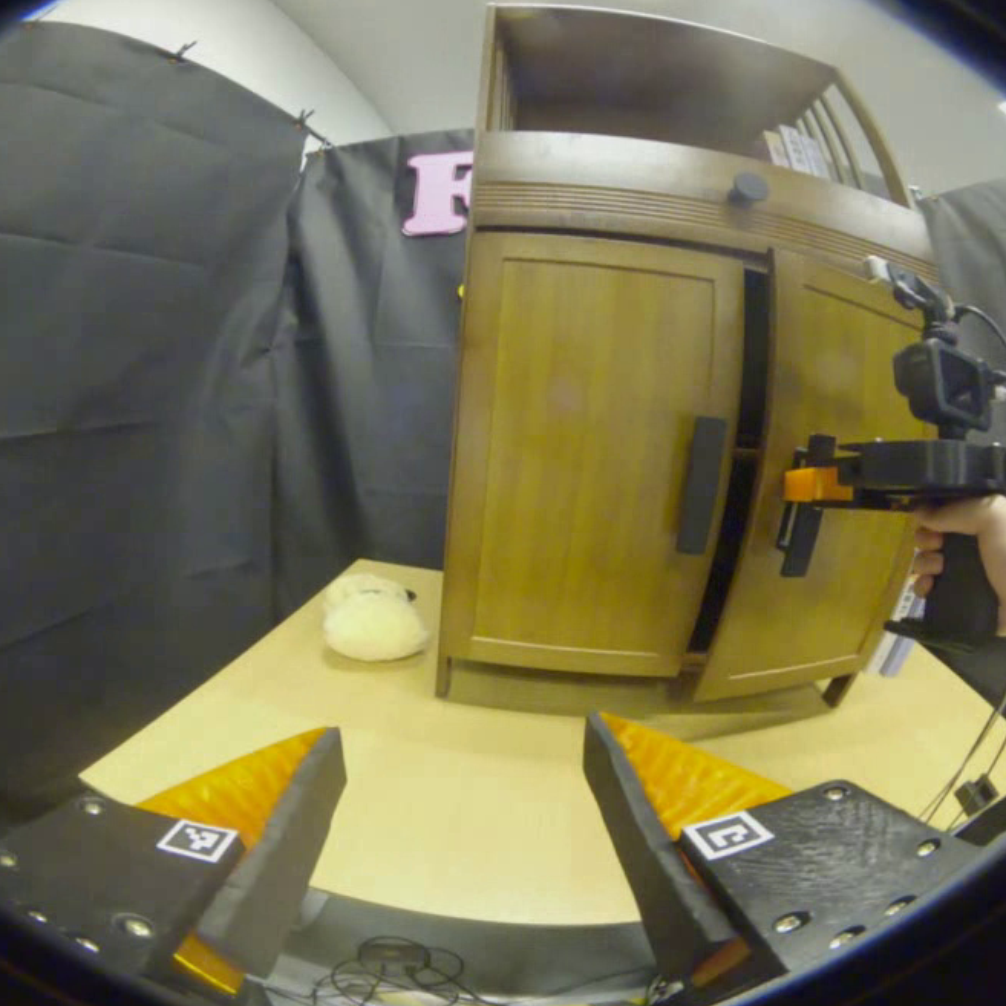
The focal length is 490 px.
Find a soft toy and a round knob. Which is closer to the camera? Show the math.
Soft toy: pixel (377, 630), depth: about 68.2 cm
Round knob: pixel (751, 190), depth: about 37.7 cm
Depths: 37.7 < 68.2
Closer: round knob
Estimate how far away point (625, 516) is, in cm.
48.5
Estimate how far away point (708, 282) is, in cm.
42.1
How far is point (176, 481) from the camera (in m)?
1.027
